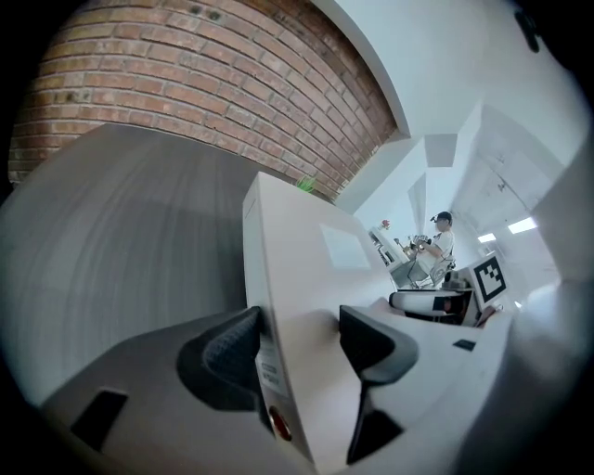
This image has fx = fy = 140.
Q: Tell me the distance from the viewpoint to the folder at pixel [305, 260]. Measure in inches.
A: Maybe 4.2 inches.
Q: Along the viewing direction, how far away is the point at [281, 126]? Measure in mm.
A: Maybe 491 millimeters.
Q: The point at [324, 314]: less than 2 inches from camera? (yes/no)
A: No.
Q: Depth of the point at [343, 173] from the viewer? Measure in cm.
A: About 83.0 centimeters from the camera.
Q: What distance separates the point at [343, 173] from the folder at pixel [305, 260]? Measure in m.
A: About 0.896 meters.
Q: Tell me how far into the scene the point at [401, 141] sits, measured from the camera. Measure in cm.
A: The depth is 64.3 centimeters.
